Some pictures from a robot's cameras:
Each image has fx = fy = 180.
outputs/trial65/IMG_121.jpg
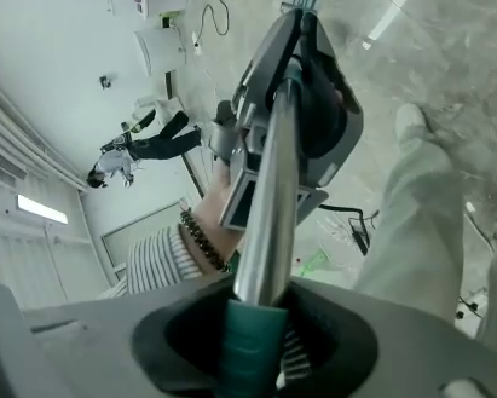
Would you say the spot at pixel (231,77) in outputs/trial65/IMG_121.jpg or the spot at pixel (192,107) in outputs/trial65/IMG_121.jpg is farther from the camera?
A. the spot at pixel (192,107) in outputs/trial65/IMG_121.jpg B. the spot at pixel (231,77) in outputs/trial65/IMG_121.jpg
A

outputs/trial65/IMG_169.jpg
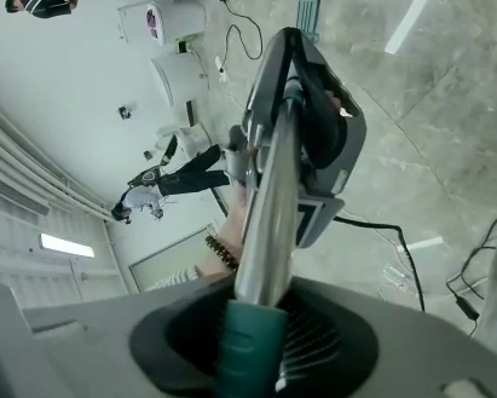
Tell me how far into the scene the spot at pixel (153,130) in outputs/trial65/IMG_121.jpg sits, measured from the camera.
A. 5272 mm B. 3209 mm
B

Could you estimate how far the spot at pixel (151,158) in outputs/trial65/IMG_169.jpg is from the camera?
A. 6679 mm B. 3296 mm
B

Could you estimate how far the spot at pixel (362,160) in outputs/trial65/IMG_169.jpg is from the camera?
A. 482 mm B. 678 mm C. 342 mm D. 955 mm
B

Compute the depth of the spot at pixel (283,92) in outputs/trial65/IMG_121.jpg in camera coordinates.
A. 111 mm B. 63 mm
A

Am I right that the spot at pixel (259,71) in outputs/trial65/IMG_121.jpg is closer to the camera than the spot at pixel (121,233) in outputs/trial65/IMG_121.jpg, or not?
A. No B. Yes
B

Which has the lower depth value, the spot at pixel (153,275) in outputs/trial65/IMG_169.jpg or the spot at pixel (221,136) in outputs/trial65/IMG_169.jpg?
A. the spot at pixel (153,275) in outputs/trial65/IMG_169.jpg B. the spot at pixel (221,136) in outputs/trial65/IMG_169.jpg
B

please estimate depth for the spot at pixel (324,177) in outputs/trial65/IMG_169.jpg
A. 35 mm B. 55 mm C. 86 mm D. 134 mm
D

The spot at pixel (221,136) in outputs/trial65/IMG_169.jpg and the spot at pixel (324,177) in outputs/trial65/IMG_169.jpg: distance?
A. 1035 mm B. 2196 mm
B

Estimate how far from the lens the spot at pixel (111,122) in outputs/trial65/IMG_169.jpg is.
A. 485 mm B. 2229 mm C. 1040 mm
B

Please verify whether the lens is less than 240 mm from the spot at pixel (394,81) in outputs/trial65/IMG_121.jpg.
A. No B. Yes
A

